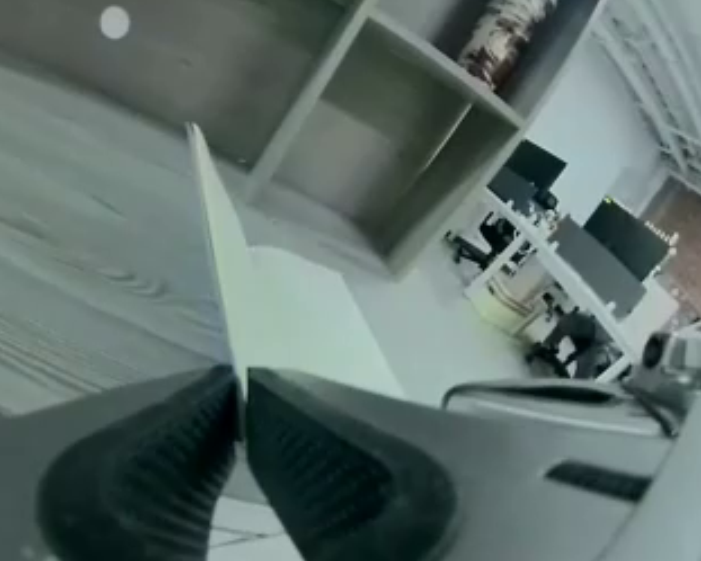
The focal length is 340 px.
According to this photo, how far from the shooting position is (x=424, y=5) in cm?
39.8

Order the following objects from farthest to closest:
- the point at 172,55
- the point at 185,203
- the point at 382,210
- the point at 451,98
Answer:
the point at 382,210 > the point at 451,98 > the point at 172,55 > the point at 185,203

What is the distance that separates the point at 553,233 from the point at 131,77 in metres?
2.725

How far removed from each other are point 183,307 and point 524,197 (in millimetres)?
3030

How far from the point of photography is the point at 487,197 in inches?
119.55

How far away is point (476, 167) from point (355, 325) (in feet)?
0.900

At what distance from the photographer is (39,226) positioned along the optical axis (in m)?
0.185

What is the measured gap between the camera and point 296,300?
333 millimetres

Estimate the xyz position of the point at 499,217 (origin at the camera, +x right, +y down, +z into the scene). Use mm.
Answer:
(1501, -577, 3434)

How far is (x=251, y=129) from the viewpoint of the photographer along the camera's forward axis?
1.517ft

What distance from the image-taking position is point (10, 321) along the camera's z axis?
139 mm

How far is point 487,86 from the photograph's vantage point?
0.418 metres

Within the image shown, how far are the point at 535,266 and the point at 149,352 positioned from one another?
299.9cm

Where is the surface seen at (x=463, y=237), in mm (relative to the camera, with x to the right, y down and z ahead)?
(1220, -429, 3765)

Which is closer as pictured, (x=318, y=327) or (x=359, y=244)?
(x=318, y=327)

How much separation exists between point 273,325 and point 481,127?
40.6cm

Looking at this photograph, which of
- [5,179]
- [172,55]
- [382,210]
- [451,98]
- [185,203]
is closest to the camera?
[5,179]

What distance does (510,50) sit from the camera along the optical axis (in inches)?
15.41

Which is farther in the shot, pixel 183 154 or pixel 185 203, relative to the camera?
pixel 183 154

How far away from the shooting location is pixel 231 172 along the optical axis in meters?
0.444

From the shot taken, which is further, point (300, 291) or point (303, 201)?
point (303, 201)

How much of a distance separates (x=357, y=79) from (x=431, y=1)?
0.159 meters

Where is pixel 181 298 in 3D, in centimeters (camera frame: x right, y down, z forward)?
(-12.9, 1.8, 24.6)
